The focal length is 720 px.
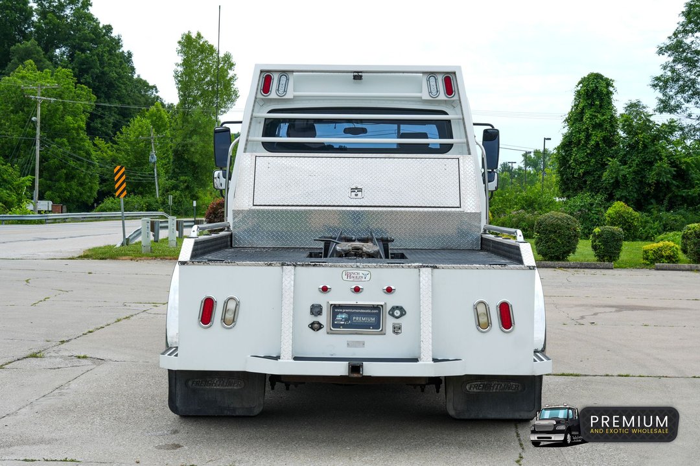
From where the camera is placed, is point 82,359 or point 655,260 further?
point 655,260

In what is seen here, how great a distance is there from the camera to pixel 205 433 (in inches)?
198

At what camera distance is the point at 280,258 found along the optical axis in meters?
5.59

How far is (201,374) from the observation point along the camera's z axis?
492cm

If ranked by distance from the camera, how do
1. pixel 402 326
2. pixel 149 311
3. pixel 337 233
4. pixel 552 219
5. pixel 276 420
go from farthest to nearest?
pixel 552 219 → pixel 149 311 → pixel 337 233 → pixel 276 420 → pixel 402 326

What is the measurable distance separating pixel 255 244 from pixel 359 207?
1058 millimetres

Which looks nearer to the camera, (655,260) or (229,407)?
(229,407)

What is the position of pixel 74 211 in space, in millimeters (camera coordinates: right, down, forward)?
(-25517, -1979, 66688)

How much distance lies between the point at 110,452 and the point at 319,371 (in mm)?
1475

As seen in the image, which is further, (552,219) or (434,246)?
(552,219)

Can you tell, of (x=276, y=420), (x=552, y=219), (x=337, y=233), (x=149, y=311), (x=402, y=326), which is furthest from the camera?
(x=552, y=219)

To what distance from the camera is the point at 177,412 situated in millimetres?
5062

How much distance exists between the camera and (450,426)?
17.5 feet

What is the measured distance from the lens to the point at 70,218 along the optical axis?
4338cm

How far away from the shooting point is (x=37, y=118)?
51.3 m

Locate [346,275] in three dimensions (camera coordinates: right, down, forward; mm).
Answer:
(-23, 269, 4598)

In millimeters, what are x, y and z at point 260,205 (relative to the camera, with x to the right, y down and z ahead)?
(-847, -265, 6852)

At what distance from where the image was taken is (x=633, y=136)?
31.5 m

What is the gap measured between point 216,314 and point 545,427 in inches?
94.6

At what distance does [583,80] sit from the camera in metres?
32.6

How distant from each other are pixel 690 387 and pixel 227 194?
4695mm

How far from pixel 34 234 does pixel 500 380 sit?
2800cm

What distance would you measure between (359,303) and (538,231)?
51.3 feet
